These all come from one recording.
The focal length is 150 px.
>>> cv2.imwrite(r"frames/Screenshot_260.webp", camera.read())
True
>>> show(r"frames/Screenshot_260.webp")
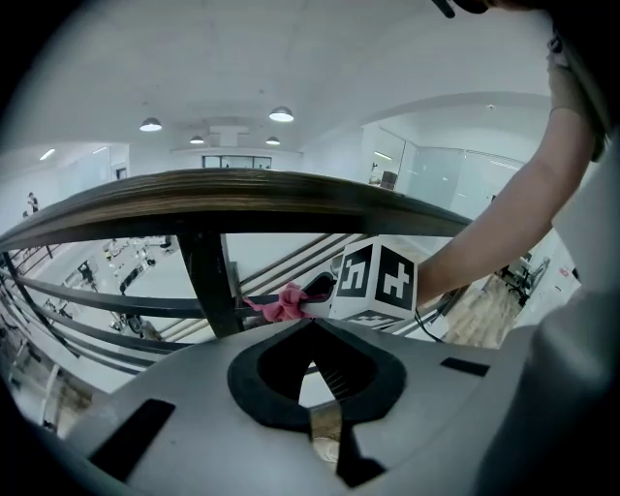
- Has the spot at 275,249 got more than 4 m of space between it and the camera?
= Nope
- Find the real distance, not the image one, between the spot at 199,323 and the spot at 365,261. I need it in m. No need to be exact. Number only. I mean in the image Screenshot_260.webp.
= 3.2
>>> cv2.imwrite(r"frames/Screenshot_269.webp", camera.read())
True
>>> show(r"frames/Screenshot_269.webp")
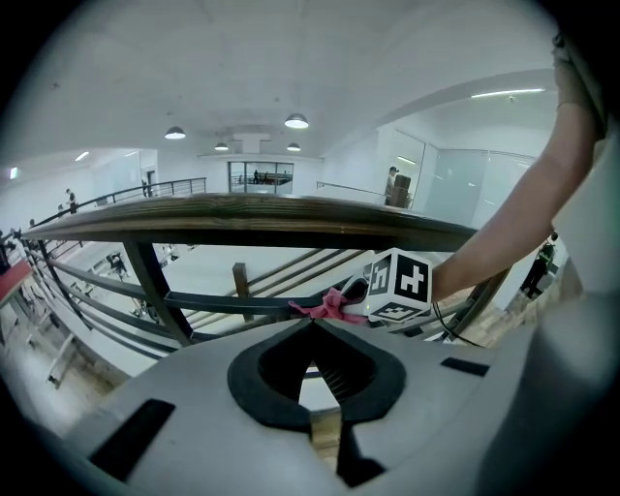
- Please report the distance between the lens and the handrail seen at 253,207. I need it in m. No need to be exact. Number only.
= 0.2
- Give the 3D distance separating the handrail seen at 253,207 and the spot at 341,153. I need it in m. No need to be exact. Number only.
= 5.2
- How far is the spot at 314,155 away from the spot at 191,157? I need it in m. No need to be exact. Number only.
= 5.9
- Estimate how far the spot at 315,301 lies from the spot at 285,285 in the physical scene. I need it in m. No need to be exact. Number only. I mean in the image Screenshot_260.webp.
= 2.1
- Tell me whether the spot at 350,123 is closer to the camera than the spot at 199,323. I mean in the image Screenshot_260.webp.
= Nope
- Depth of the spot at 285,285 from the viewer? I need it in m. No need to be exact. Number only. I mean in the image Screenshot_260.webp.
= 2.2
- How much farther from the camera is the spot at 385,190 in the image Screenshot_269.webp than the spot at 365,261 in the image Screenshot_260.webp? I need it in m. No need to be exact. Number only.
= 2.7
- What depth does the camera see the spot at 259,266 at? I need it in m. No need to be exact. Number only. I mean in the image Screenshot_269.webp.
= 2.1
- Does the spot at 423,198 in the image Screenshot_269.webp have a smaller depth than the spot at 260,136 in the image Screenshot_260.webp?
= Yep
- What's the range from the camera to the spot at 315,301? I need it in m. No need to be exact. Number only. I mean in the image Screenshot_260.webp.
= 0.2
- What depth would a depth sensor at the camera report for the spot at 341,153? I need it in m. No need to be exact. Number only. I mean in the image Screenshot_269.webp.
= 4.3
